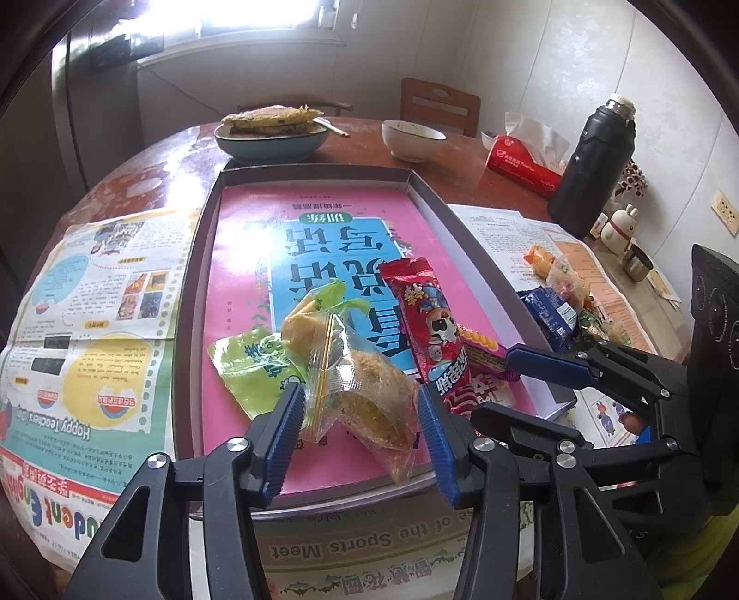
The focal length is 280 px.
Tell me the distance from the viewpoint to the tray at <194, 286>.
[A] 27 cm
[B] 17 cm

[B]

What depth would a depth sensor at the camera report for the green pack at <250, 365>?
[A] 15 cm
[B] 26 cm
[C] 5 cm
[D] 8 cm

[A]

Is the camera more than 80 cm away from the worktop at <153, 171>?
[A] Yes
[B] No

[B]

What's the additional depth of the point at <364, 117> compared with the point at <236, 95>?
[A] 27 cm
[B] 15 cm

[A]

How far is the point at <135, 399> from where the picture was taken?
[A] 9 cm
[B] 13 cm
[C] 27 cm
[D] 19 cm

[B]

